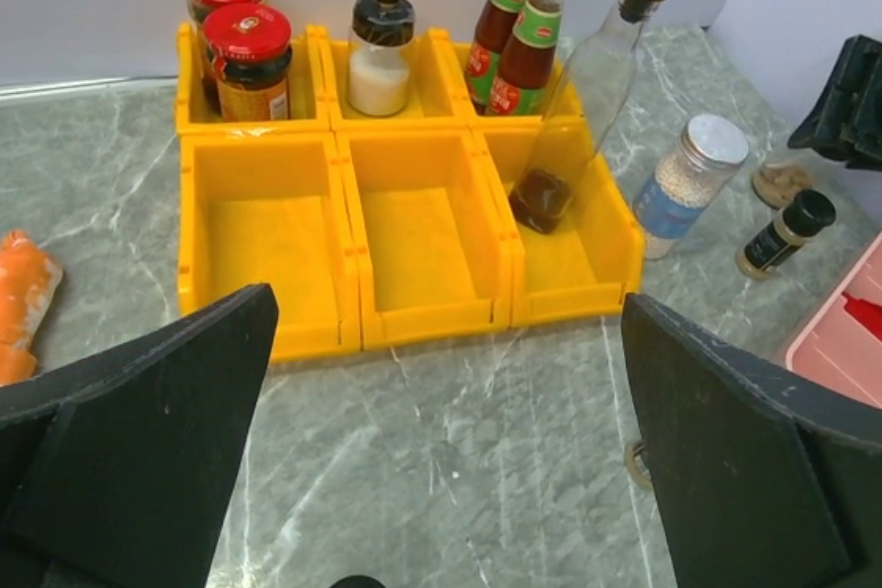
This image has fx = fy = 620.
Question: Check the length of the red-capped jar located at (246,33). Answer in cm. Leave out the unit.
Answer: 9.2

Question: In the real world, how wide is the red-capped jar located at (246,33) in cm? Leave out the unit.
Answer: 5.8

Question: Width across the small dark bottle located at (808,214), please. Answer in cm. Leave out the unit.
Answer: 3.5

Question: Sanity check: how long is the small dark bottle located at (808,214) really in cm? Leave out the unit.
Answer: 11.0

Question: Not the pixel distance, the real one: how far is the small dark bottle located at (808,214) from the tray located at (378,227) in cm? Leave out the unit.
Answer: 39.2

